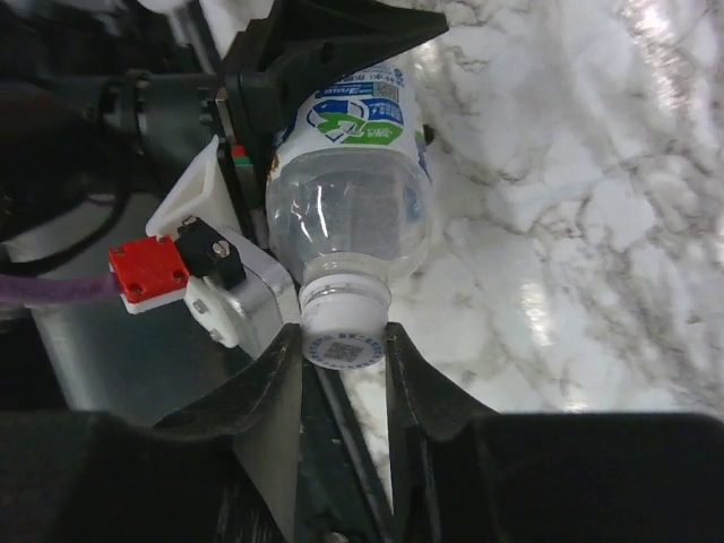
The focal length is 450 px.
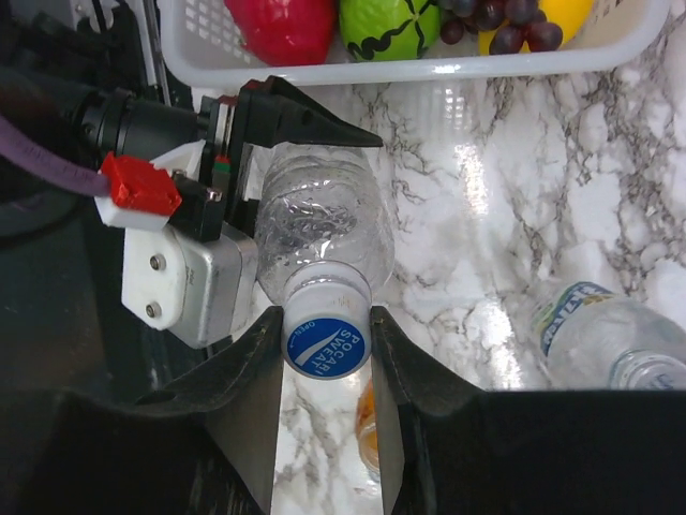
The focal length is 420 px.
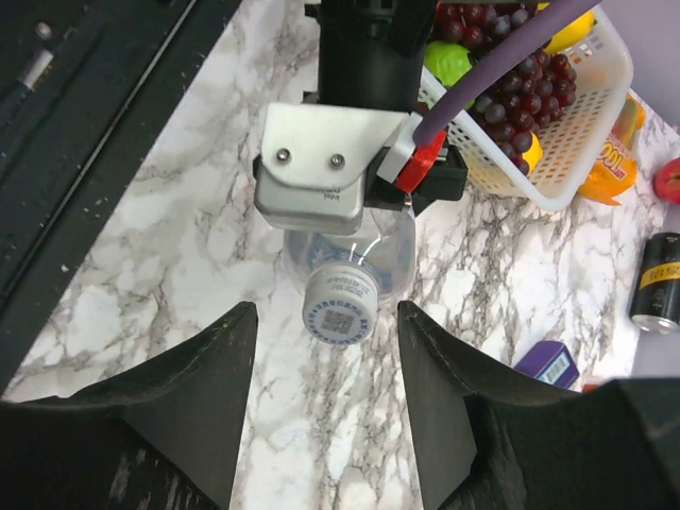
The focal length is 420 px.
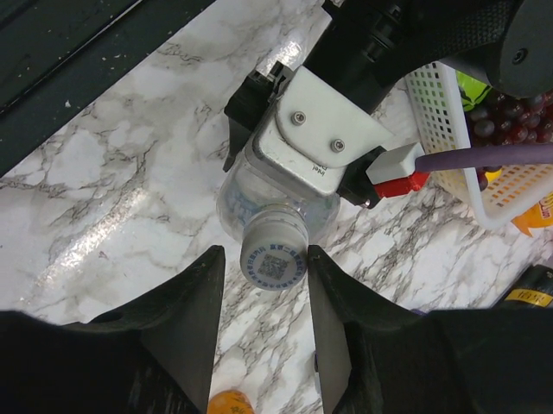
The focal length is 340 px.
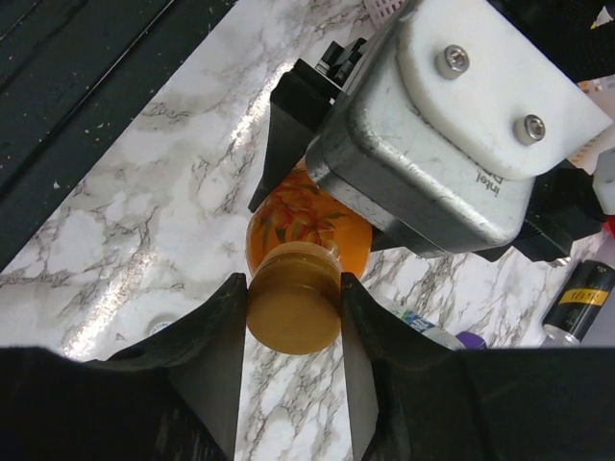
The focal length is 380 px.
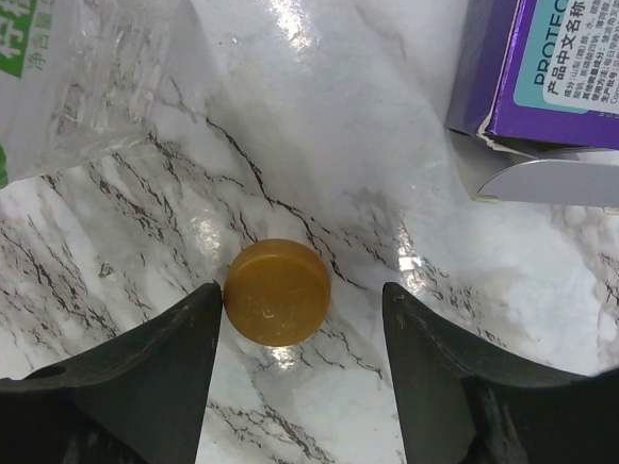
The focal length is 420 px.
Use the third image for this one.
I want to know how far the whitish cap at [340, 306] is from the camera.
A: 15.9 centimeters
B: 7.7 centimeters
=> A
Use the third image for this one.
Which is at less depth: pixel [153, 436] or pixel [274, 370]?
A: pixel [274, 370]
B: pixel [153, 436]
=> B
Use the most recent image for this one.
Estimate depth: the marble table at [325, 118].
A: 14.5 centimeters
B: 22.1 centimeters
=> A
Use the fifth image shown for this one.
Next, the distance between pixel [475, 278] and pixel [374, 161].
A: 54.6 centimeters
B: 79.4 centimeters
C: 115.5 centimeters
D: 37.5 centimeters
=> A
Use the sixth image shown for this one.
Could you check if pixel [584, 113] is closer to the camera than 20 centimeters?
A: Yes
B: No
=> A
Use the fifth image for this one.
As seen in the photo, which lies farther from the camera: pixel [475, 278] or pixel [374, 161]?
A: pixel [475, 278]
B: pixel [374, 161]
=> A
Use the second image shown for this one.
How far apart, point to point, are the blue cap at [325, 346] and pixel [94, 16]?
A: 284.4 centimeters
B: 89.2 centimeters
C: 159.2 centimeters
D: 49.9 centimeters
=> D
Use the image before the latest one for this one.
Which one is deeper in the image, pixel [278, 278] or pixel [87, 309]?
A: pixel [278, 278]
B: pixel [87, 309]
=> B
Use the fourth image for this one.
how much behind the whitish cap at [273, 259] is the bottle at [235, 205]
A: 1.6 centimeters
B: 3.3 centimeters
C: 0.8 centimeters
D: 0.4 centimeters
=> B
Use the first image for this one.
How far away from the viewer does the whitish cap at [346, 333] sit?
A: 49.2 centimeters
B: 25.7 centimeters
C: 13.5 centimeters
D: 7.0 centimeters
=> C
